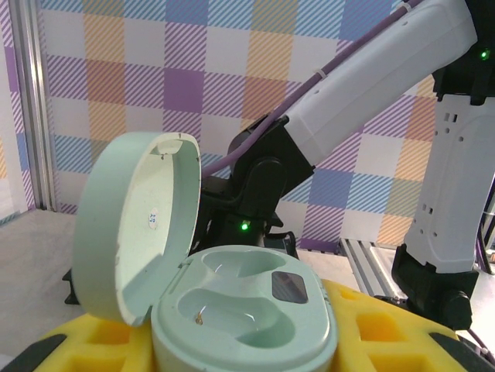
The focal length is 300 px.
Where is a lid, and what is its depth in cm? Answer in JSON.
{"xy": [140, 201], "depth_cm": 8.1}
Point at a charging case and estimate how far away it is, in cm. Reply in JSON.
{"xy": [233, 308], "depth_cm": 7.0}
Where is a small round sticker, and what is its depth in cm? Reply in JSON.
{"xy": [153, 215], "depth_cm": 9.0}
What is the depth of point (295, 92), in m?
0.282
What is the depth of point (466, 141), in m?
0.299
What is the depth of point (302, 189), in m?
0.699
